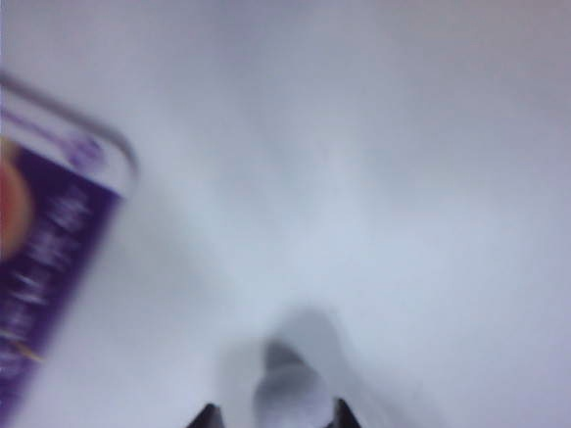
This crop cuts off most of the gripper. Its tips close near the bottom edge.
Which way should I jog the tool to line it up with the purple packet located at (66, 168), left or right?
left
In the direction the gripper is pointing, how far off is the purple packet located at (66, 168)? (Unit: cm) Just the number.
6.5
